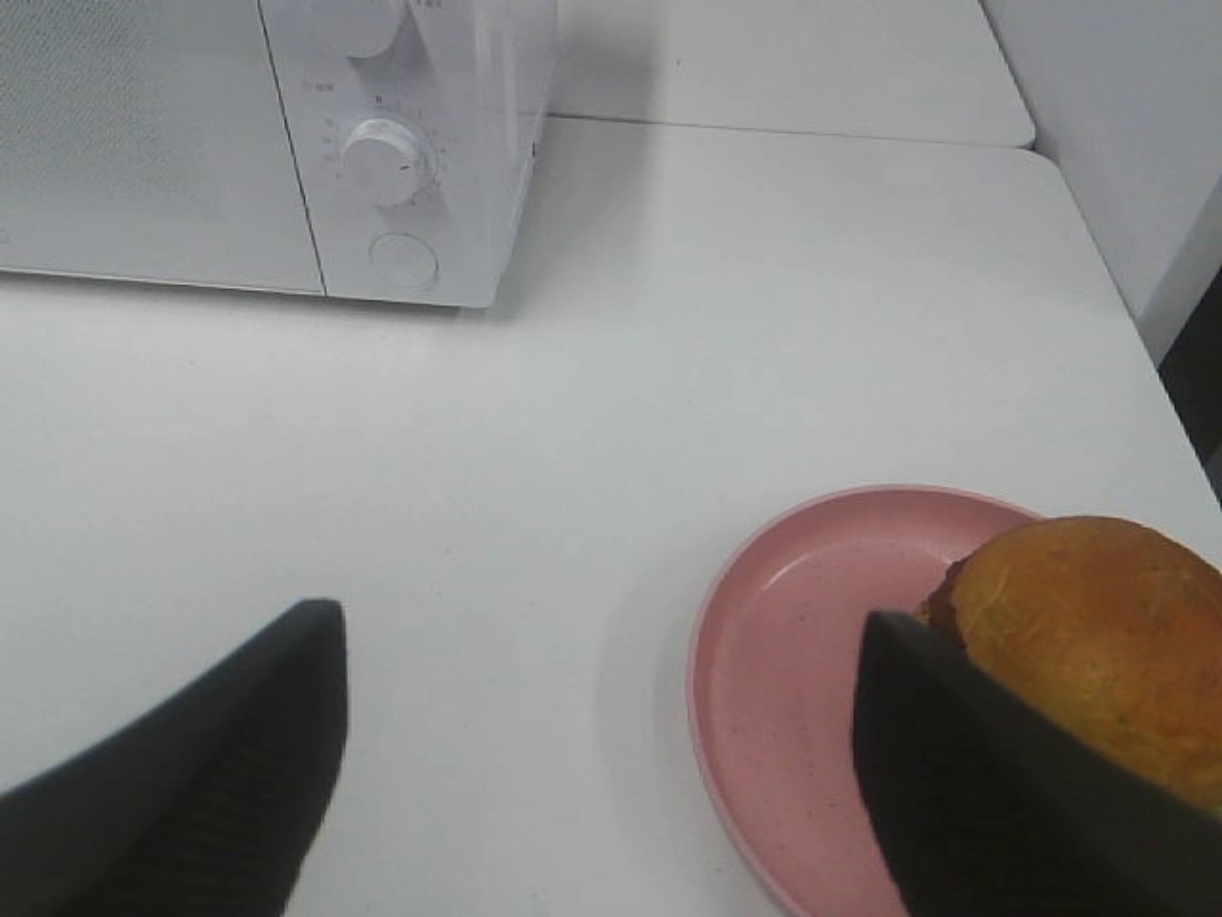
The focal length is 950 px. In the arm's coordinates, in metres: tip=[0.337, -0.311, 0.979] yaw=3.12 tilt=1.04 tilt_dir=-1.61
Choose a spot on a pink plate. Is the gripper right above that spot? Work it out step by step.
Pink plate: at (821, 669)
Spot straight below the gripper: below the image
Gap right in the image ≈ 0.101 m
Gap up in the image ≈ 0.112 m
Image right, in the arm's axes = (cos(yaw), sin(yaw)) = (cos(3.12), sin(3.12)) = (-1.000, 0.022)
Image up, in the arm's axes = (-sin(yaw), cos(yaw)) = (-0.022, -1.000)
Move = gap right · image right + gap up · image up = 0.101 · (-1.000, 0.022) + 0.112 · (-0.022, -1.000) = (-0.103, -0.110) m
New position = tip + move = (0.337, -0.311) + (-0.103, -0.110) = (0.234, -0.421) m
Distance to move = √((-0.103)² + (-0.110)²) = 0.151 m
Lined up (within 0.02 m)? 0.151 ≥ 0.02, so no
